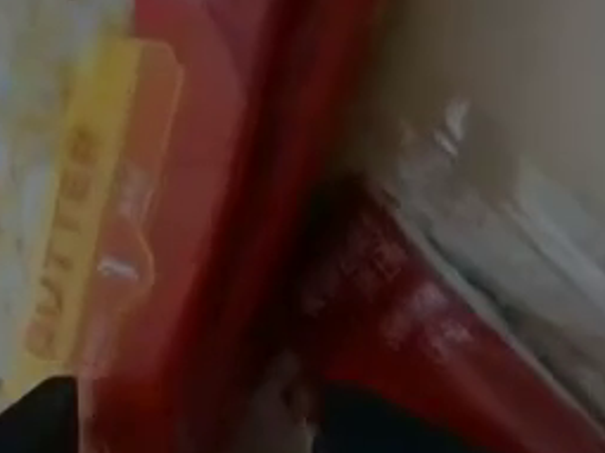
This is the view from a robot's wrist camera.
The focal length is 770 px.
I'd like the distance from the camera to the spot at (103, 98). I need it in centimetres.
Approximately 10.9 centimeters.

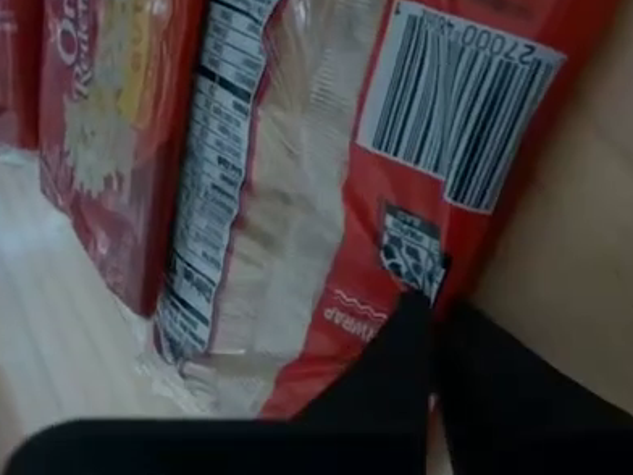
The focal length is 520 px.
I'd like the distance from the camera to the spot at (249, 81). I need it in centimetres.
Approximately 11.9 centimeters.

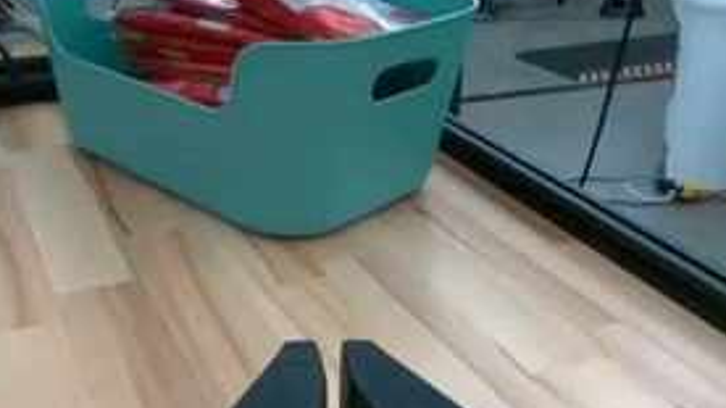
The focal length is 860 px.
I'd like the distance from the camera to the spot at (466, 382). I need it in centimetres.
Approximately 37.4 centimeters.

